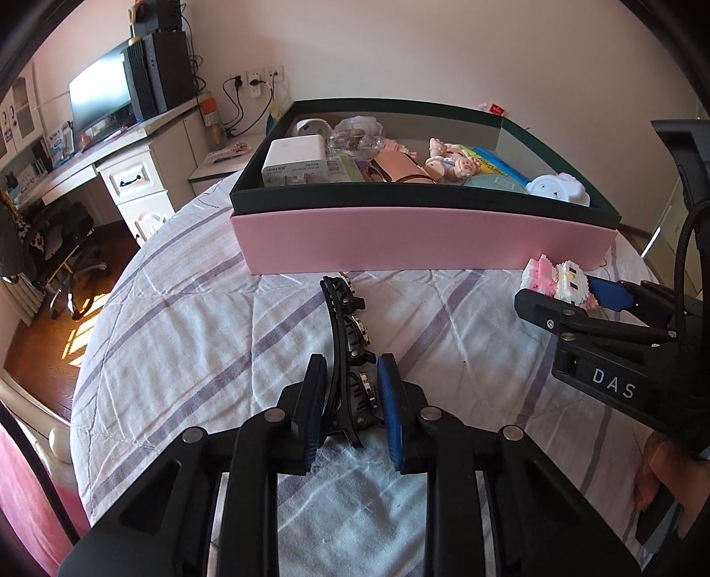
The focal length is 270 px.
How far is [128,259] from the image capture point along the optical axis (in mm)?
1216

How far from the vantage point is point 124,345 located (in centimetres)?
12.5

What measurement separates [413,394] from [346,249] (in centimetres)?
9.0

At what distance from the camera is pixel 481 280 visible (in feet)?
0.527

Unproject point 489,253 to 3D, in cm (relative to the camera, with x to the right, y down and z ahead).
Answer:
(8.9, -2.5, 15.6)

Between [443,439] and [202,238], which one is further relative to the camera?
[202,238]

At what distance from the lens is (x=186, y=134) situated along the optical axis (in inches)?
31.99

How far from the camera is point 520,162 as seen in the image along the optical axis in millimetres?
255

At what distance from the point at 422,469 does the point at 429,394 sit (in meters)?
0.054

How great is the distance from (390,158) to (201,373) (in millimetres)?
184

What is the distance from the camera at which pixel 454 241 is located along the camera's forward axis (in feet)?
0.487

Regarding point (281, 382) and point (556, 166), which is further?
point (556, 166)

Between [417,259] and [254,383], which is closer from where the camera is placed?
[254,383]

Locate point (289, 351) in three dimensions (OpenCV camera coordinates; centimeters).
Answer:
(-2.9, 2.9, 13.0)

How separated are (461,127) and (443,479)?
1.222 ft

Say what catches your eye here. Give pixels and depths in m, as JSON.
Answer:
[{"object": "black hair clip", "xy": [351, 337], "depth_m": 0.129}]

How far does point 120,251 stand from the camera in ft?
4.150

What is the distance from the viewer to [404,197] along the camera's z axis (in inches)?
5.07
